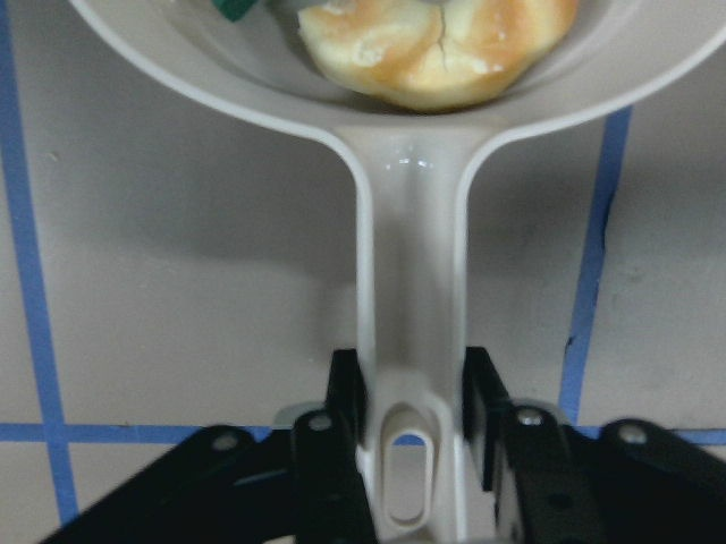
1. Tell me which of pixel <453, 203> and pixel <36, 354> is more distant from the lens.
pixel <36, 354>
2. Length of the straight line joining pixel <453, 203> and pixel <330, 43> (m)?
0.063
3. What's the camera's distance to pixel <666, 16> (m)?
0.157
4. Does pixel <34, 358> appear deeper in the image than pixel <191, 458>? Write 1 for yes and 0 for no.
1
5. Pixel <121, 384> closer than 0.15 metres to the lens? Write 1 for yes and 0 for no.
0
